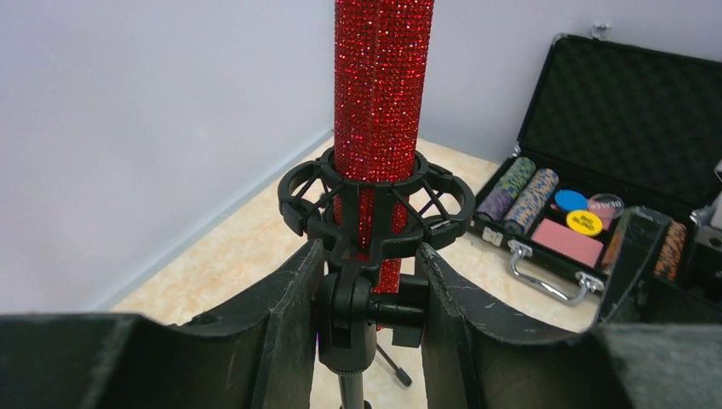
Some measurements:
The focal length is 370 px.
Of the point at (125, 212) and the point at (135, 40), the one farther from the camera is the point at (125, 212).
The z-distance from the camera to the point at (595, 373) is 3.1 cm.
The camera is separated from the point at (128, 135) by 49.0 cm.
